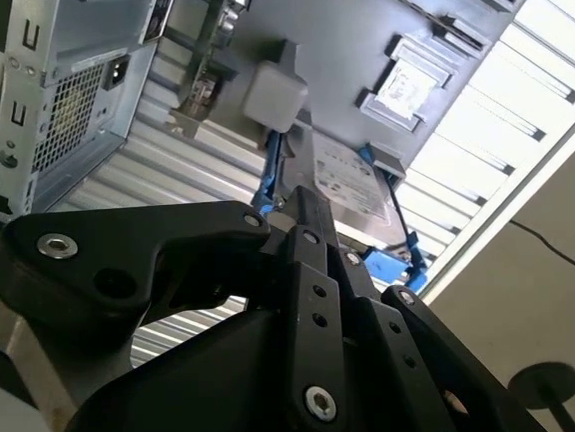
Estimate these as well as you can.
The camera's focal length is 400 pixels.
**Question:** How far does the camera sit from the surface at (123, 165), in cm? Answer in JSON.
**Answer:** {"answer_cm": 38.4}

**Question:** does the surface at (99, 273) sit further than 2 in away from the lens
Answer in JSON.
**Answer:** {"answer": true}

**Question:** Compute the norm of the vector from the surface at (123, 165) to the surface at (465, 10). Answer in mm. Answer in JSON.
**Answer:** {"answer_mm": 326}

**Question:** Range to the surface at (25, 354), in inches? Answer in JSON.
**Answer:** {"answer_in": 2.7}

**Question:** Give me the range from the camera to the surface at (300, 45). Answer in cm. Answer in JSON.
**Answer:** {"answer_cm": 31.8}

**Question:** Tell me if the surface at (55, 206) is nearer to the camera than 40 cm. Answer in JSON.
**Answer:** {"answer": true}

